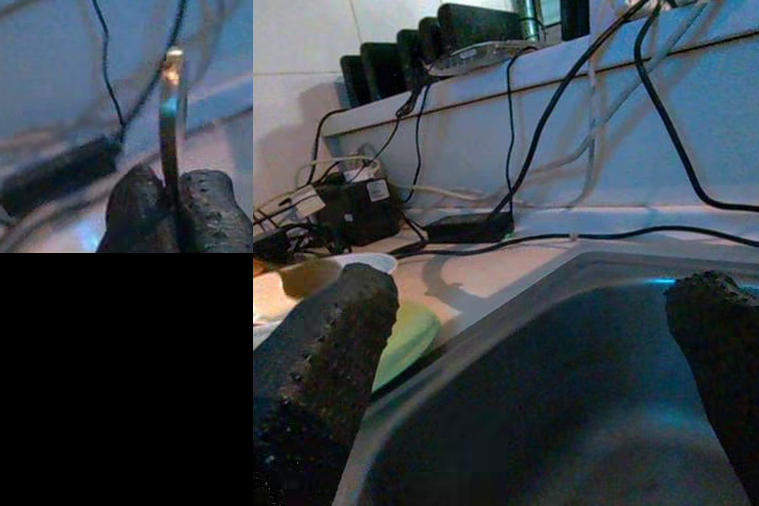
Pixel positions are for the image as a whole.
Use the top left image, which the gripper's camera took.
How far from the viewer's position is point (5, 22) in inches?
19.90

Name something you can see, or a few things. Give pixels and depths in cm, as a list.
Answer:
- thin metal utensil handle (171,113): 8.9 cm

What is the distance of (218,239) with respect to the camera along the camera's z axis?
0.229ft

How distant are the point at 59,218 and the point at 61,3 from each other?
0.708ft

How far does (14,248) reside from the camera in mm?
441

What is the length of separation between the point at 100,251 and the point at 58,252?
197 mm

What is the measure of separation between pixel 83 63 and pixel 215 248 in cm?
45.6

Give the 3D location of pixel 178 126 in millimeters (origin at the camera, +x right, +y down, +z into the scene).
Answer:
(10, 0, 95)

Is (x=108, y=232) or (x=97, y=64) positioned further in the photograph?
(x=97, y=64)

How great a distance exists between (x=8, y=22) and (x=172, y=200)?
453 mm

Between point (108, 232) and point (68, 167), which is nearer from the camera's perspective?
point (108, 232)

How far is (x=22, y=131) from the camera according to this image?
54.6 cm

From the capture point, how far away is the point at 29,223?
1.553ft

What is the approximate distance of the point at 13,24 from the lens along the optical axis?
1.657 ft

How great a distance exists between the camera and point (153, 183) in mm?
91

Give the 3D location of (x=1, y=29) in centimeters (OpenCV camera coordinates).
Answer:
(-13.0, -10.1, 50.8)

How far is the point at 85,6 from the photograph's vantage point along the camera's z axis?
49.2 centimetres
